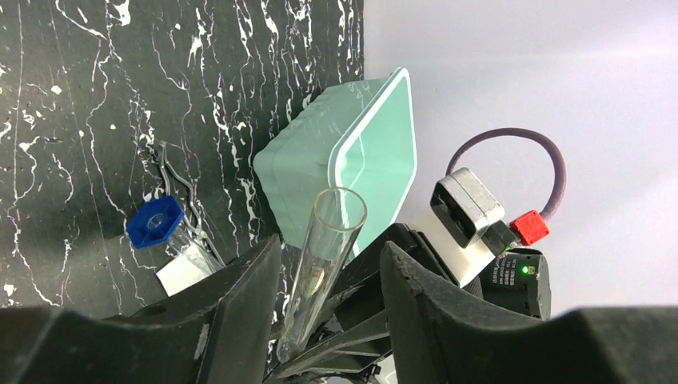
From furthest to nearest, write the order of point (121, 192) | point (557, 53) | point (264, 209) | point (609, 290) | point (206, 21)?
point (609, 290) > point (557, 53) > point (264, 209) > point (206, 21) > point (121, 192)

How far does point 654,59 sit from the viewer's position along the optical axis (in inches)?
22.39

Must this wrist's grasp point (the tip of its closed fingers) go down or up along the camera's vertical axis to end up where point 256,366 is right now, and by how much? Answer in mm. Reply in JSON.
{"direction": "down", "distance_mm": 31}

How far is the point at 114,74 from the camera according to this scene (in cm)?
30.1

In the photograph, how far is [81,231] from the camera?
29.0cm

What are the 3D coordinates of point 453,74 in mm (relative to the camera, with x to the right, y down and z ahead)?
(249, -250, 708)

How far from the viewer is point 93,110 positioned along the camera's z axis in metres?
0.289

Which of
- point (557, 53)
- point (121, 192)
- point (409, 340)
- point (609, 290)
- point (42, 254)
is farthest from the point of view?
point (609, 290)

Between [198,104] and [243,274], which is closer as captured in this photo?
[243,274]

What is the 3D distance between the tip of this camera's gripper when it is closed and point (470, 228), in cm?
11.5

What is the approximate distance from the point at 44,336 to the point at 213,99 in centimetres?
40.6

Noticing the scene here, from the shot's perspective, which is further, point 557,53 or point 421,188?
point 421,188

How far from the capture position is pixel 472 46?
679mm

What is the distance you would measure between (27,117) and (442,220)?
1.030 ft

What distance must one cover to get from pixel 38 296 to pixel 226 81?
0.282 m

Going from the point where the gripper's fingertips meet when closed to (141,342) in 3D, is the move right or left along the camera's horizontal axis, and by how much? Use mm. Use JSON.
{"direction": "left", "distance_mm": 23}

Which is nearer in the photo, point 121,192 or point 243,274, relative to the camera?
point 243,274

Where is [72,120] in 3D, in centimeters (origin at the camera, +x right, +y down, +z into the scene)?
(-21.1, -6.1, 27.6)

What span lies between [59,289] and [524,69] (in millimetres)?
766

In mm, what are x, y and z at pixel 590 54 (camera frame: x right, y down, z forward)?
(455, -250, 602)

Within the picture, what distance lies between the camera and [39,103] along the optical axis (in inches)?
10.07

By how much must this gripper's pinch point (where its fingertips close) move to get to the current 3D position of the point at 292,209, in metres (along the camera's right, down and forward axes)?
(-0.053, 0.001, 0.325)

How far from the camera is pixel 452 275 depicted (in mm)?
244

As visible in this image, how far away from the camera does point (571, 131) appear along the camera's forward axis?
2.123ft

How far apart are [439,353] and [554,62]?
740 mm

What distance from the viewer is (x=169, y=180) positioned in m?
0.361

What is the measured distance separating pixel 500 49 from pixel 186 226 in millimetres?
643
